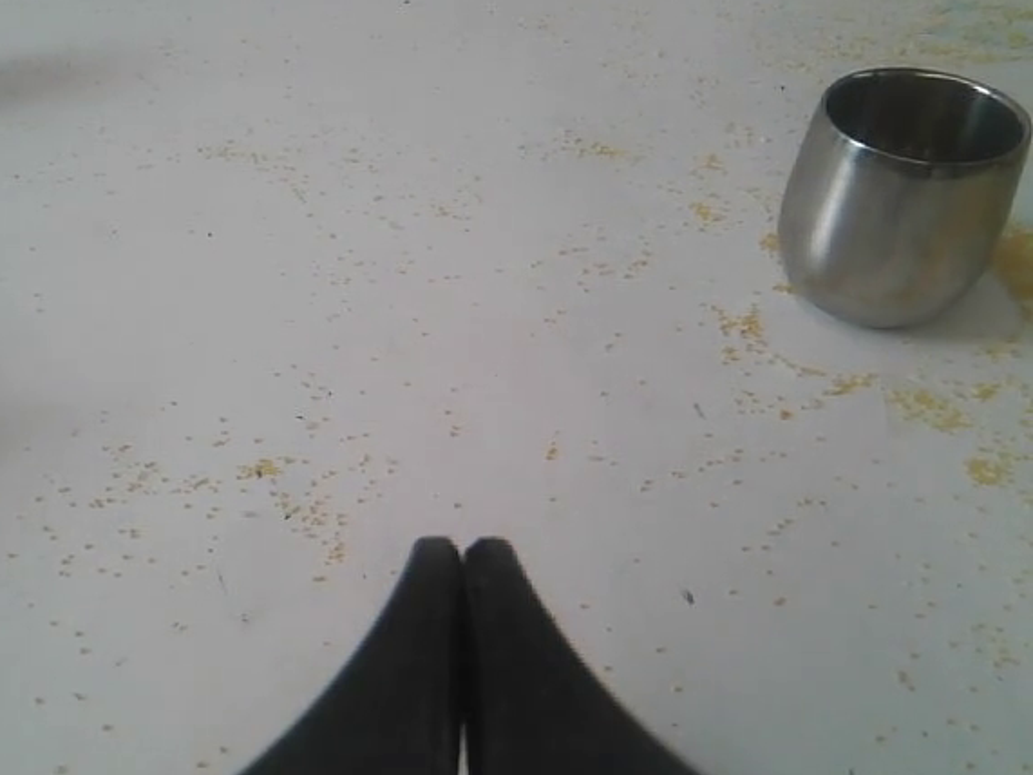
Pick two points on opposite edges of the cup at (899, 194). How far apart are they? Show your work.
Actual span ≈ 9.4 cm
Edge pixels: (856, 323), (940, 73)
Span in pixels = √((940 − 856)² + (323 − 73)²) = 264 px
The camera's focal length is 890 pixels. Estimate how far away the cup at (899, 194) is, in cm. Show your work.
Depth = focal length × actual span ÷ span in pixels = 890 × 9.4 ÷ 264 = 31.7 cm
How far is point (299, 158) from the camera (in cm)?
46.1
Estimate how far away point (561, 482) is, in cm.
29.5
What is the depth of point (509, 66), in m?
0.521
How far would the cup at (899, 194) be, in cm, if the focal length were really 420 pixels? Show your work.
Depth = focal length × actual span ÷ span in pixels = 420 × 9.4 ÷ 264 = 15.0 cm
